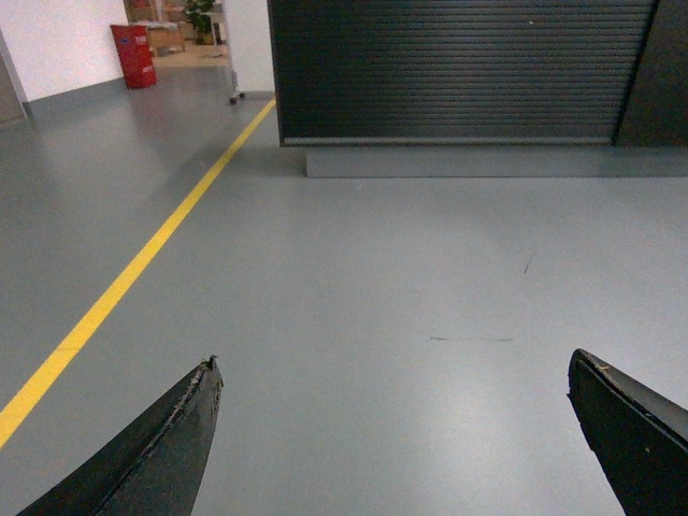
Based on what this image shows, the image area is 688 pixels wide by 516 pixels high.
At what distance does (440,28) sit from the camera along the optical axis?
1.48 metres

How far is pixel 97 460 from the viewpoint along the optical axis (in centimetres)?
6.9

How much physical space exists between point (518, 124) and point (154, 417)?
5.873 ft

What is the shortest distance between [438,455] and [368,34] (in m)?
1.36

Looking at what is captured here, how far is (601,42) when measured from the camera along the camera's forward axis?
4.919ft

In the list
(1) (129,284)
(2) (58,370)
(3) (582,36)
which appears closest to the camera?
(2) (58,370)

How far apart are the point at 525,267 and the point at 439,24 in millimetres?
895

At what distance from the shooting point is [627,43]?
1.50 meters

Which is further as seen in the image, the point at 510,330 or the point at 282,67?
the point at 282,67

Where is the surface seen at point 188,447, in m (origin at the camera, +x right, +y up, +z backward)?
(-0.032, -0.035, -0.083)

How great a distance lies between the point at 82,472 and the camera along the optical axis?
6.7 cm

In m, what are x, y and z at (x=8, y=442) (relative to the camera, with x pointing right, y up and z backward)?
(-0.591, -0.303, -0.734)

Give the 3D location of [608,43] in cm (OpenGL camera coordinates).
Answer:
(90.1, 78.6, -150.1)

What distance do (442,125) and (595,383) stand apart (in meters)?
1.67

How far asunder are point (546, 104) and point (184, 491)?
1.82m

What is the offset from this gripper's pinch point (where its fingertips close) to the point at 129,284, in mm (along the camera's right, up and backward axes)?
(-594, -25, -1027)

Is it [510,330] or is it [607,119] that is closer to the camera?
[510,330]

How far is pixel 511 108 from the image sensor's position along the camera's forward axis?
1.61 metres

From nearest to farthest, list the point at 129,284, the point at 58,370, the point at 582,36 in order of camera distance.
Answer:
the point at 58,370 < the point at 129,284 < the point at 582,36

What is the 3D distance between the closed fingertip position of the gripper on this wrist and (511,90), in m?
1.72

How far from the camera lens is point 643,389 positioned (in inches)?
3.23

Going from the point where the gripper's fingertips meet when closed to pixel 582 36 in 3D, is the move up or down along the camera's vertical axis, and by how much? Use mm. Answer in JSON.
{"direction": "up", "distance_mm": 828}

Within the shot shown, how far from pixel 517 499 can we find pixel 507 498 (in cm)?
1.4

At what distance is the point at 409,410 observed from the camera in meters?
0.79

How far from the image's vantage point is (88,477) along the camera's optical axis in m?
0.07

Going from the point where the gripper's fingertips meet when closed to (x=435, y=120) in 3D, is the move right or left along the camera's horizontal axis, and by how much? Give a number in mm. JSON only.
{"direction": "right", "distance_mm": 306}

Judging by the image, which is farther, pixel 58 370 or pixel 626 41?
pixel 626 41
